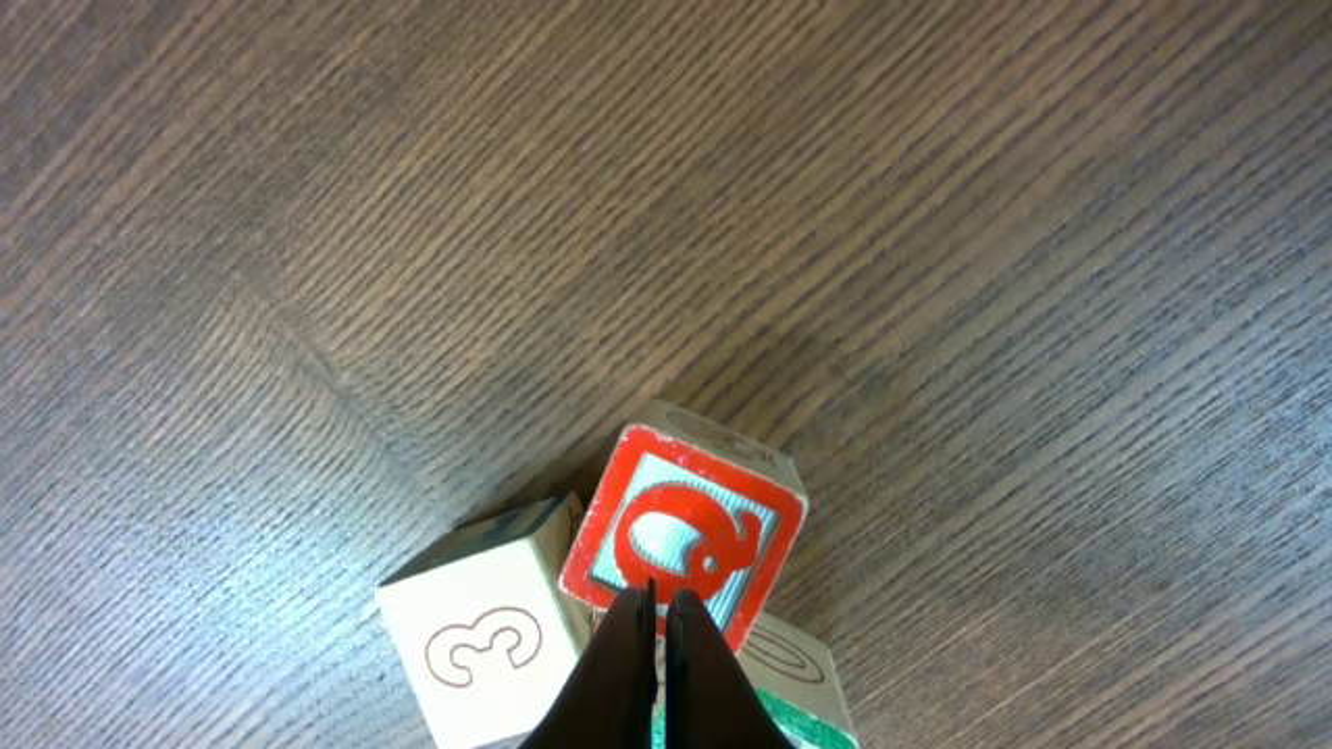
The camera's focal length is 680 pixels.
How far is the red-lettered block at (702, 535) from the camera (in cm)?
9.9
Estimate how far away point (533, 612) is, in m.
0.105
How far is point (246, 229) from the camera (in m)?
0.136
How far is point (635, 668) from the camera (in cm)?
7.0
